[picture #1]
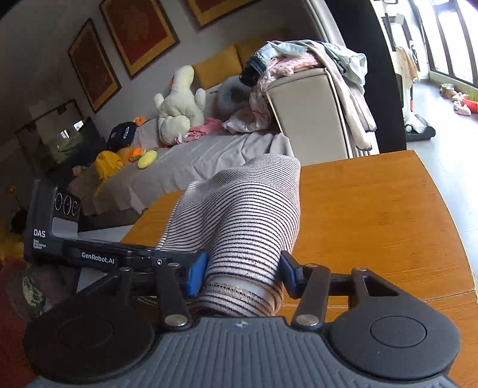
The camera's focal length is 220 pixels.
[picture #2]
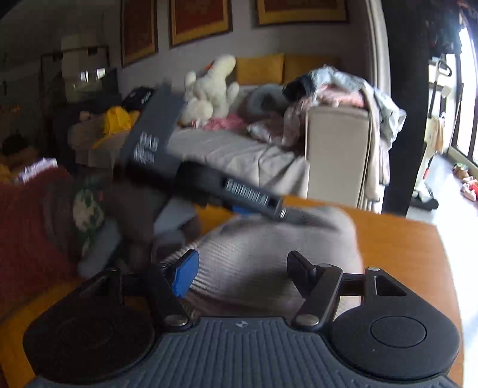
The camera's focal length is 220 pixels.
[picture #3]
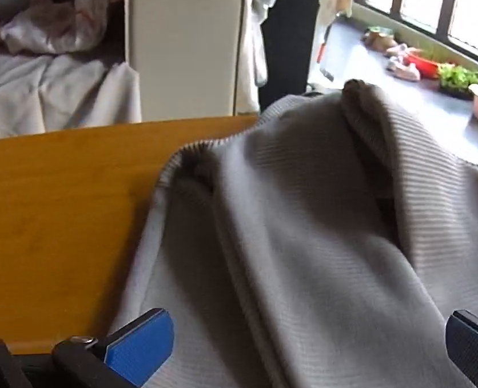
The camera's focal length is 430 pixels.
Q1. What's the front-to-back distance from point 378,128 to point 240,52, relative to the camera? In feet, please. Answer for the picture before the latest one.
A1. 2.6

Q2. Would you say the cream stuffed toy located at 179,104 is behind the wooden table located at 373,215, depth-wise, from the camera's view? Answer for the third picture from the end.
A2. yes

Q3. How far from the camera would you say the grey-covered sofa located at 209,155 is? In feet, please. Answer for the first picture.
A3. 3.3

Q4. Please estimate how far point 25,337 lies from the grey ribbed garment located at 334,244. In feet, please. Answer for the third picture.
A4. 0.6

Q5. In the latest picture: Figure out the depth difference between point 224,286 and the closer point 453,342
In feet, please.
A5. 0.4

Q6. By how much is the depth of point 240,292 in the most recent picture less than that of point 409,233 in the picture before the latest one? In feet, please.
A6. 0.2

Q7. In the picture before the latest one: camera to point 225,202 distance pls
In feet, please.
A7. 0.5

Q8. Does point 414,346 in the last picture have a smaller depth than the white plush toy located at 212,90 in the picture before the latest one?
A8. yes

